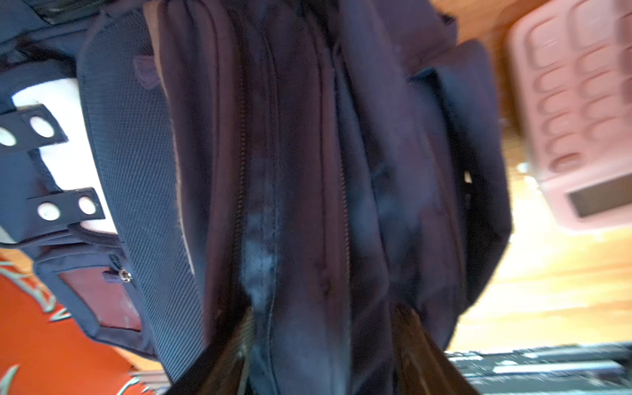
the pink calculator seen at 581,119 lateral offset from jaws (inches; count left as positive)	-7
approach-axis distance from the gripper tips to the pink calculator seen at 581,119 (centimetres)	8
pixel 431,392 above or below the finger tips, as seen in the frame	below
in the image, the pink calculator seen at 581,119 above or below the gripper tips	above
